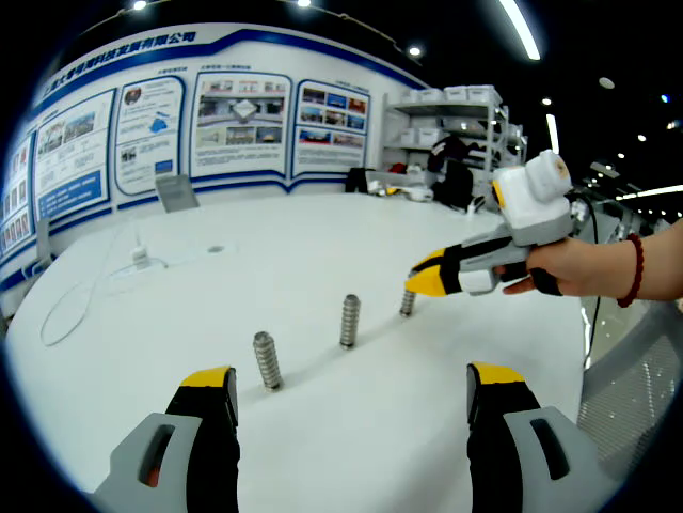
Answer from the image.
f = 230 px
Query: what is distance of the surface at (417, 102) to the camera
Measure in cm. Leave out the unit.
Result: 205.9
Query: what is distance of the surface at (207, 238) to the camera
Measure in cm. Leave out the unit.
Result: 47.0
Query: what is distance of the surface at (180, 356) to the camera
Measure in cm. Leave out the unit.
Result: 16.6
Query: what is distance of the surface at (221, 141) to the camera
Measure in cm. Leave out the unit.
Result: 158.6
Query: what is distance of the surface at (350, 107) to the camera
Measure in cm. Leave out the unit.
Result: 218.0
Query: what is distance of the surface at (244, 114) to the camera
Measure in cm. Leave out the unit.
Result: 159.5
